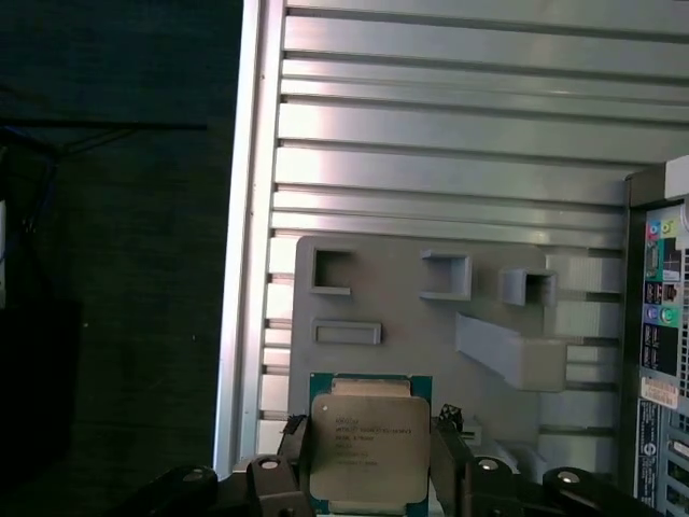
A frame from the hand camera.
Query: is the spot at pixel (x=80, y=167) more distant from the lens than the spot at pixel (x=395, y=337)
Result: Yes.
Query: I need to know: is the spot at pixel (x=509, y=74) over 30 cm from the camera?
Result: Yes.
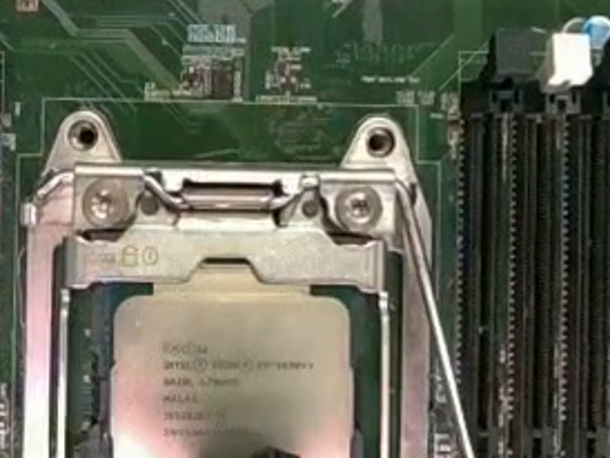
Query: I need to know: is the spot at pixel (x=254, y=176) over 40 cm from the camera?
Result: No.
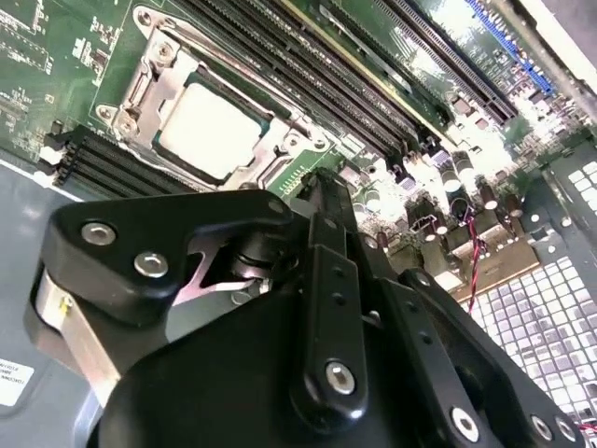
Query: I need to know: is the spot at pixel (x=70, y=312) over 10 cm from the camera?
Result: No.
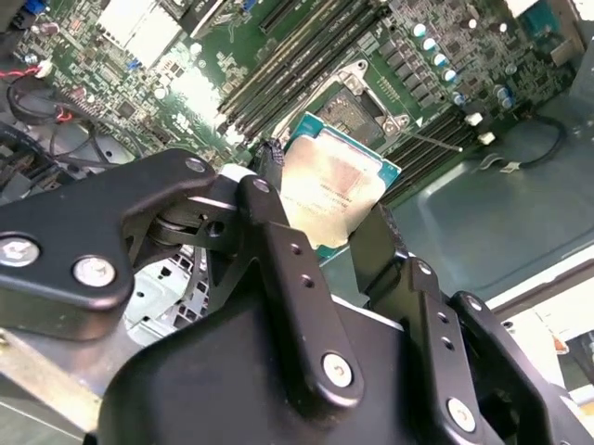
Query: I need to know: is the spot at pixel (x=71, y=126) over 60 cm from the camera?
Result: No.
